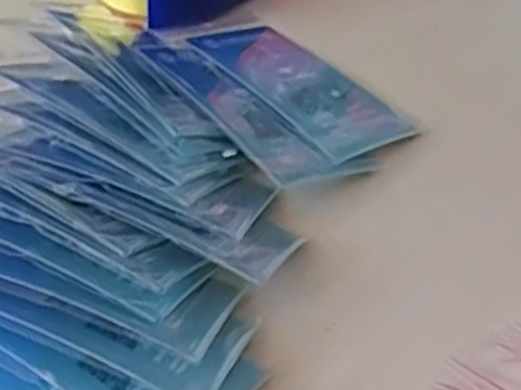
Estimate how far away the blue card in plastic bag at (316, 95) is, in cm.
48.3
